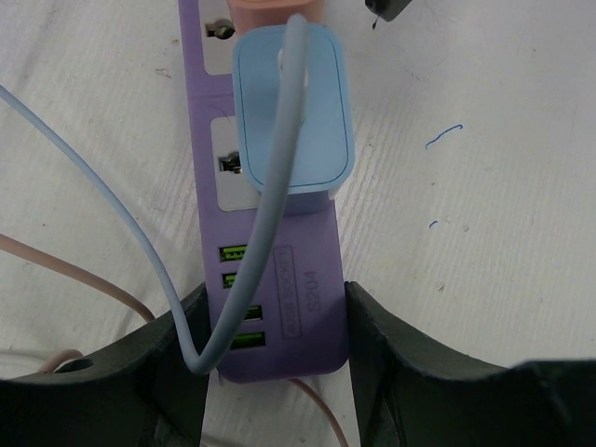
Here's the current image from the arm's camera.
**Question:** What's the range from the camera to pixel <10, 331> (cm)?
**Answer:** Estimated at 14.1 cm.

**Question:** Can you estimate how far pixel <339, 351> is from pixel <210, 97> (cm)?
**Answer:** They're about 10.0 cm apart.

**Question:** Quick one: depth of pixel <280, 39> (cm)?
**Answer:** Close to 8.6 cm.

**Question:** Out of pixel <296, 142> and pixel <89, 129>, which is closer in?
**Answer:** It looks like pixel <296, 142> is nearer.

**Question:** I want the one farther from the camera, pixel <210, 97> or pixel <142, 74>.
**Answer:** Pixel <142, 74> is more distant.

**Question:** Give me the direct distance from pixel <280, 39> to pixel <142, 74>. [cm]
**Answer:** Roughly 9.6 cm in a straight line.

